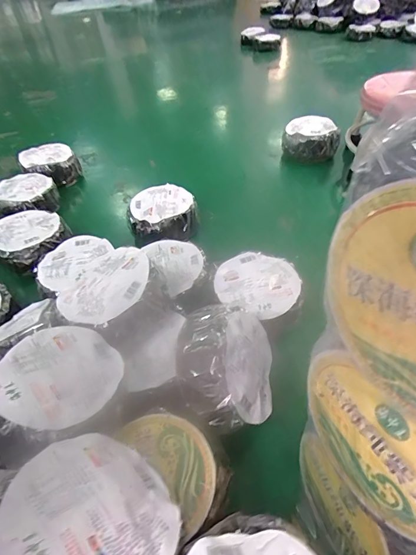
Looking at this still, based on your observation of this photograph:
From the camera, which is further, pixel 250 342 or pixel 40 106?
pixel 40 106

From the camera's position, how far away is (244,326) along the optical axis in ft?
1.72

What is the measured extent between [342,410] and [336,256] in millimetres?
161

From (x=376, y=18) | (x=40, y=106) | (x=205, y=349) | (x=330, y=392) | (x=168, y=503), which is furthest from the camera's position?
(x=376, y=18)

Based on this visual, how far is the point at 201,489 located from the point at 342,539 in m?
0.17

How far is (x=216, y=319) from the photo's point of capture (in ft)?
1.63

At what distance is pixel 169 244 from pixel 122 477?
48.9 cm

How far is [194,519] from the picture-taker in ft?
1.32

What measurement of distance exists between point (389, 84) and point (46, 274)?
977 mm

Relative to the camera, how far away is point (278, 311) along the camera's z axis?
2.042 feet

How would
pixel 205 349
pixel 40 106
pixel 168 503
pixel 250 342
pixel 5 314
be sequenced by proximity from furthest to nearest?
pixel 40 106, pixel 5 314, pixel 250 342, pixel 205 349, pixel 168 503

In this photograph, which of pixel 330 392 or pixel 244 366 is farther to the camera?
pixel 244 366

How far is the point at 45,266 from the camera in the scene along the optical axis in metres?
0.74

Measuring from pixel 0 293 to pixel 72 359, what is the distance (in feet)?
1.08

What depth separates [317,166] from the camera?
44.55 inches

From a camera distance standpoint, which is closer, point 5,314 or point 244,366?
point 244,366

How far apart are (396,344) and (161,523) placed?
11.01 inches

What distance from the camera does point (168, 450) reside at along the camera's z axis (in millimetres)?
456

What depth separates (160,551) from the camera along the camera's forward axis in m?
0.31

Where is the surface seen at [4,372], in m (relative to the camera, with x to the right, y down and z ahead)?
(-0.256, 0.120, 0.437)

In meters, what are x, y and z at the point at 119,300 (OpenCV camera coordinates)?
(-0.137, 0.035, 0.542)

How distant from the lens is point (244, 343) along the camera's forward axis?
503 mm

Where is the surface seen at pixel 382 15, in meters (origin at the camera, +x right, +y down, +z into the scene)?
(1.022, -1.538, 2.041)
